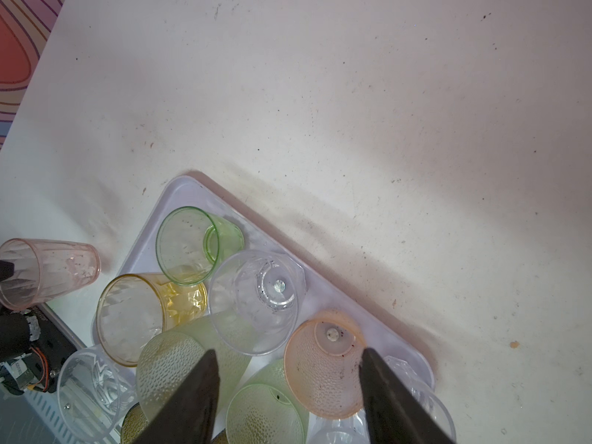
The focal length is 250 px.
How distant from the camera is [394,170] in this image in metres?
0.286

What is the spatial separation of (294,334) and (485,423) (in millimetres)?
211

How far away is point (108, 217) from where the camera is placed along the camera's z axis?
1.192 feet

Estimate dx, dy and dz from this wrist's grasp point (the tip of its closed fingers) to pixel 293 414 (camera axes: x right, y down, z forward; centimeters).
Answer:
(0.0, 10.4, 11.8)

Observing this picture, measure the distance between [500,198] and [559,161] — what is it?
61 millimetres

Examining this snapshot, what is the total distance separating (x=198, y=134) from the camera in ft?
1.123

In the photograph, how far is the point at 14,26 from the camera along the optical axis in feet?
1.370

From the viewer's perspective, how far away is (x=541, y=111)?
0.262 meters

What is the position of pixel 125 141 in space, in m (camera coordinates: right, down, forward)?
(-0.258, -0.114, 0.367)

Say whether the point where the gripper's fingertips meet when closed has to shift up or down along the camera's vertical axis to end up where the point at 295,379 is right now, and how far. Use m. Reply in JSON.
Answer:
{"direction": "down", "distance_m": 0.078}

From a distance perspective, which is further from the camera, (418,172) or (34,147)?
(34,147)

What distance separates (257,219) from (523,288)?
28.8 centimetres

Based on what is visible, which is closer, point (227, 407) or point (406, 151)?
point (227, 407)

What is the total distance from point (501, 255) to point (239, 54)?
386 millimetres

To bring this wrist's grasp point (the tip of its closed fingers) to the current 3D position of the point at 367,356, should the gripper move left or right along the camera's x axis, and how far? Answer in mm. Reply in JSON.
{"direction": "right", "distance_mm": 29}

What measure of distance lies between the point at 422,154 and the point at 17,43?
2.297 feet

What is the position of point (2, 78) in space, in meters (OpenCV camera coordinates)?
(-0.536, -0.245, 0.432)

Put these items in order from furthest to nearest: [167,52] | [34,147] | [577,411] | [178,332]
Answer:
[34,147] → [167,52] → [577,411] → [178,332]

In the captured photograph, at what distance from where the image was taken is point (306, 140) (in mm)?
310

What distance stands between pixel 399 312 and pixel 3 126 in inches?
29.18

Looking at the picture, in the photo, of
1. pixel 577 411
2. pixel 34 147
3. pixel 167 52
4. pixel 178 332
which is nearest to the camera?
pixel 178 332

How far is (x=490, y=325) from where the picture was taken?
256 millimetres

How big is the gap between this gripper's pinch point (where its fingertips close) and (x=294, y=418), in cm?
15.9

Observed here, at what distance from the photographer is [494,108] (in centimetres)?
27.1

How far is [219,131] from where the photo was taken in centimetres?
33.6

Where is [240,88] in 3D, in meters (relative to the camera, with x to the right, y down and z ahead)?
(-0.076, -0.169, 0.334)

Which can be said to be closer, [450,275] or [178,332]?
[178,332]
